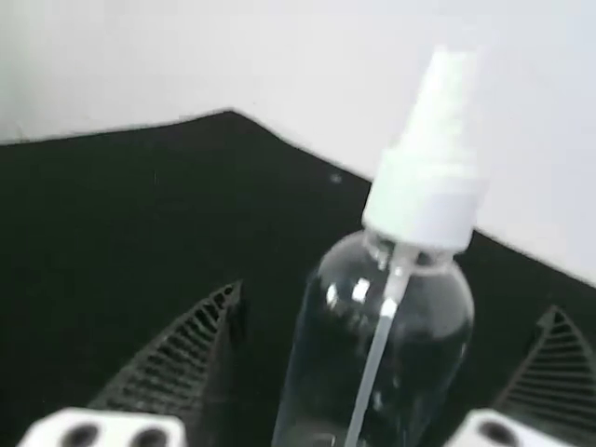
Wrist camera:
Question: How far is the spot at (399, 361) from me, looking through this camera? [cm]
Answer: 9.0 cm

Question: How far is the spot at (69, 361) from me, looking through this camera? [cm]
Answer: 17.5 cm

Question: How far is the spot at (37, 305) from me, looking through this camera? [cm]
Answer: 19.9 cm

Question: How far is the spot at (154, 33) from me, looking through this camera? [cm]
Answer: 56.8 cm

